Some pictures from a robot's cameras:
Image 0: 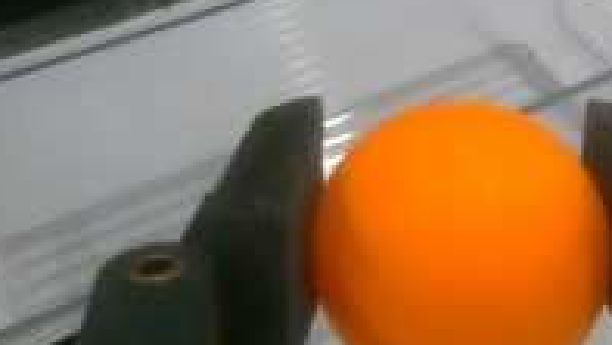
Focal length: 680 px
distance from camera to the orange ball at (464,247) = 7.4 cm
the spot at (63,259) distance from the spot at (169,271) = 21.0 cm
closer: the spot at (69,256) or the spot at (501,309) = the spot at (501,309)
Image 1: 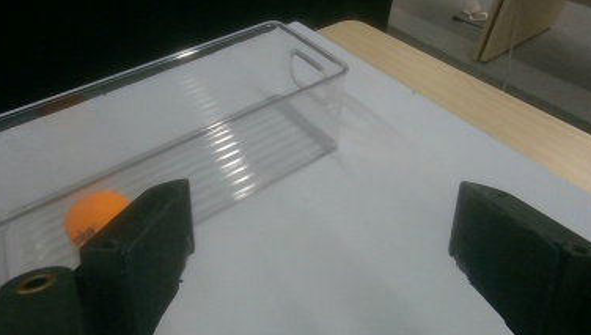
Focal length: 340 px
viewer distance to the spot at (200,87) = 28.3 cm
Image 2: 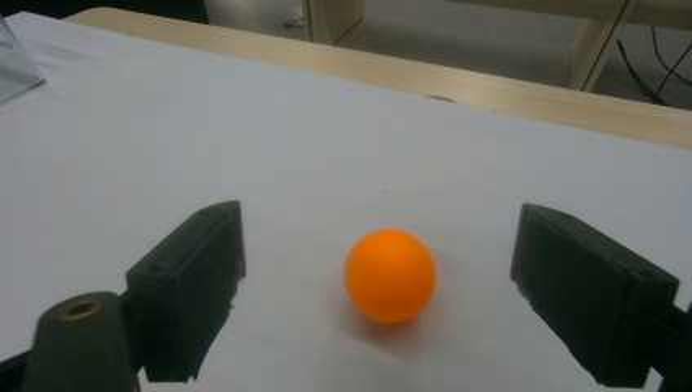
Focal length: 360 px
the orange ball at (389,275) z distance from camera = 14.5 cm
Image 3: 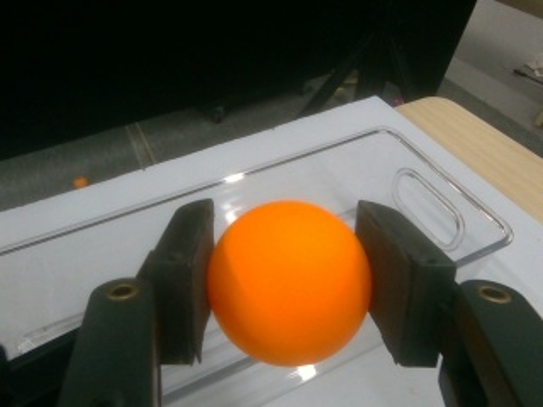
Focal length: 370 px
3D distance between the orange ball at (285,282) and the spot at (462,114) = 40.5 cm
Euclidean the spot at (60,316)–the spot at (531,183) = 38.9 cm
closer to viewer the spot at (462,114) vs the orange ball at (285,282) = the orange ball at (285,282)
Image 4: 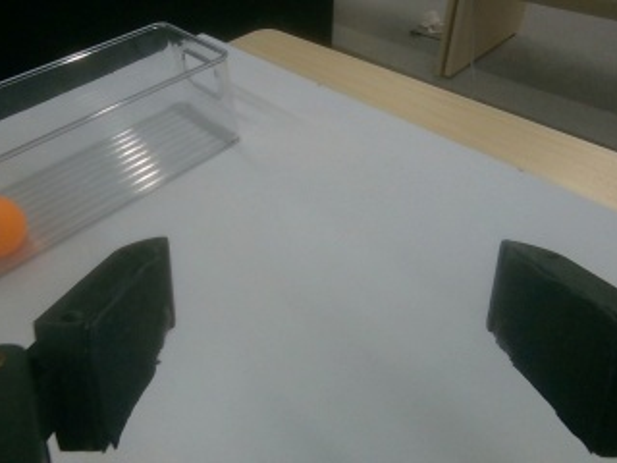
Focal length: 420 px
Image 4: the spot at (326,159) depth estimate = 32.4 cm
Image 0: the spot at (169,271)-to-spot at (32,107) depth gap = 16.5 cm
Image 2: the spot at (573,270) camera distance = 7.4 cm
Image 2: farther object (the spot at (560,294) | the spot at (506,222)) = the spot at (506,222)
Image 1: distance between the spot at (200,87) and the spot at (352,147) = 13.6 cm
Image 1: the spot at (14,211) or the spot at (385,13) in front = the spot at (14,211)
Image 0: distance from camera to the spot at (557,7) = 27.7 cm
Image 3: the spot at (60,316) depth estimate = 21.4 cm
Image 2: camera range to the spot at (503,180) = 22.6 cm
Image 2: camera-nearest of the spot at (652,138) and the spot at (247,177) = the spot at (247,177)
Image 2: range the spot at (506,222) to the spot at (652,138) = 18.3 cm
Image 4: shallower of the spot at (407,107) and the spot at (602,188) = the spot at (602,188)
